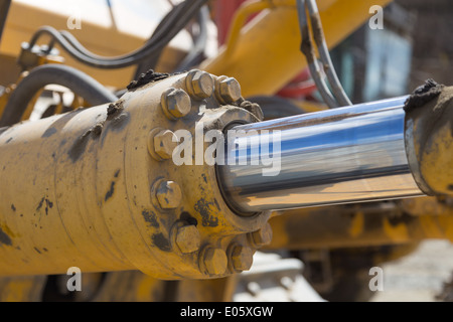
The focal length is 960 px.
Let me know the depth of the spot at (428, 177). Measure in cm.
93.1 centimetres
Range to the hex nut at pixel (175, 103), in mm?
1032 millimetres
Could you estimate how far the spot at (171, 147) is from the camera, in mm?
1016 millimetres
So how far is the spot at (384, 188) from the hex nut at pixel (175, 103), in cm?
23.9 centimetres
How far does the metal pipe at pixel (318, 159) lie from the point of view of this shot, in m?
0.984 metres
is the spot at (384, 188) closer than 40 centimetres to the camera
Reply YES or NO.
NO
